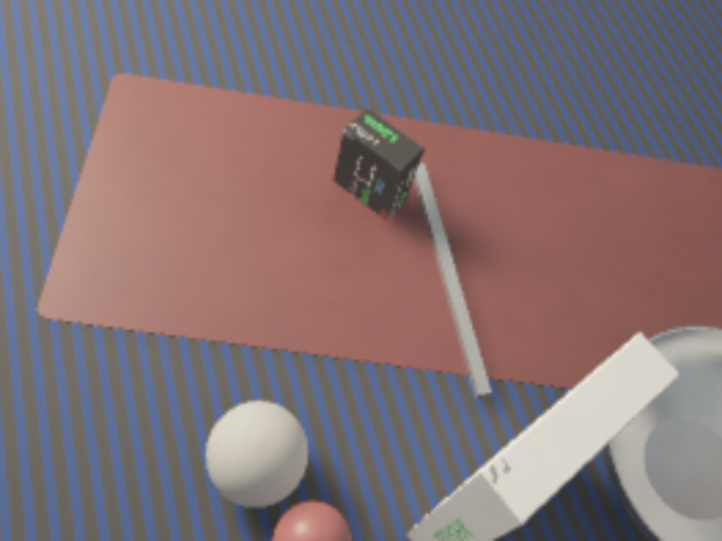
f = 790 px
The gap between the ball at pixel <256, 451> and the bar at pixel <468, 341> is 4.6 in.
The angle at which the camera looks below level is 62 degrees.
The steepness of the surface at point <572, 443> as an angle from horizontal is 0 degrees.
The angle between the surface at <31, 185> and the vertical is 90 degrees.
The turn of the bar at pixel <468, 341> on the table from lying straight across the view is 78 degrees.
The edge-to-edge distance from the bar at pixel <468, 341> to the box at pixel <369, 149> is 0.4 in.
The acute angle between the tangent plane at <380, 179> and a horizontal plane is 90 degrees.
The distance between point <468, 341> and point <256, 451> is 6.6 in.
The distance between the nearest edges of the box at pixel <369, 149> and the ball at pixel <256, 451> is 6.4 in.
